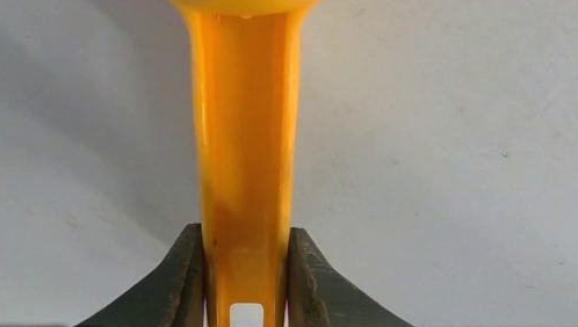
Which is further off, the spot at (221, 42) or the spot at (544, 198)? The spot at (544, 198).
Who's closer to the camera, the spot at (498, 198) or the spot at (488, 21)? The spot at (488, 21).
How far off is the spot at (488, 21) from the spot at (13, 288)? 201 mm.
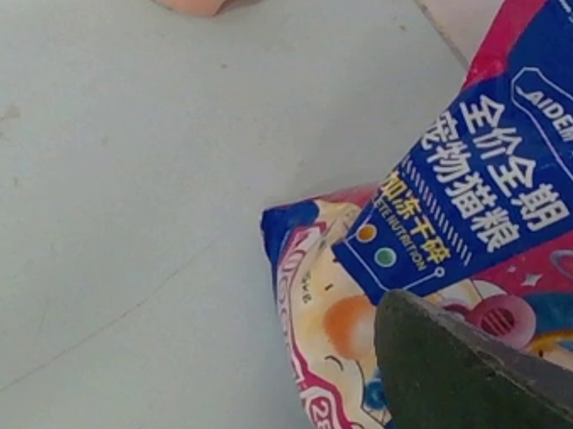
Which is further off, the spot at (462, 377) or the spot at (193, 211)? The spot at (193, 211).
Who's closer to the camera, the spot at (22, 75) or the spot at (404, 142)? The spot at (22, 75).
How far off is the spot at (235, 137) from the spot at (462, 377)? 489 mm.
